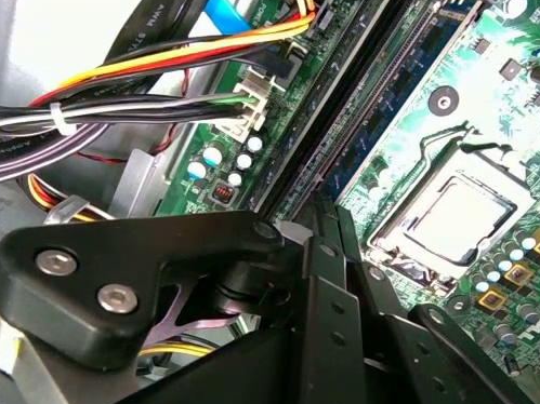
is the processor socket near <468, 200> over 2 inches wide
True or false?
true

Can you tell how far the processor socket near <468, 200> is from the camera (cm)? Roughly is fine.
19 centimetres

